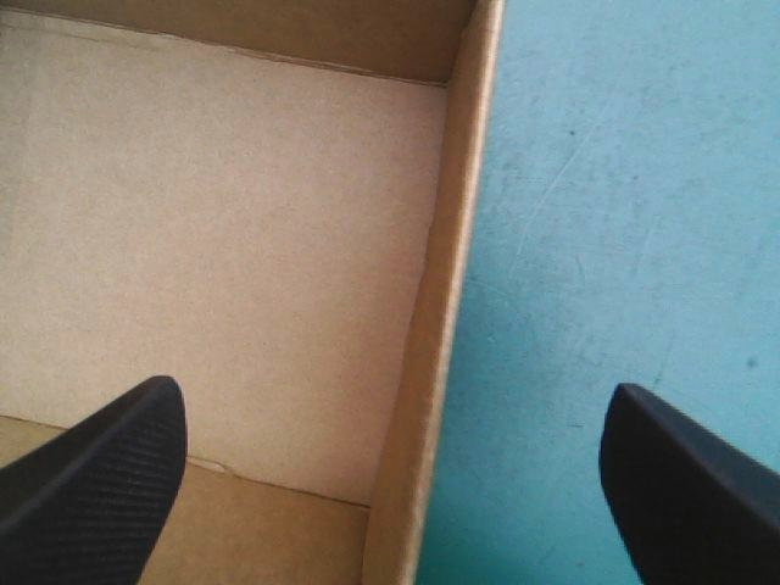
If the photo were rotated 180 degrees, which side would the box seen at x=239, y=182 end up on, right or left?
right
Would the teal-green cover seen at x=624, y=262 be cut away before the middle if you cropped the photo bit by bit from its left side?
no
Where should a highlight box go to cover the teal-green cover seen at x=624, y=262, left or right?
right
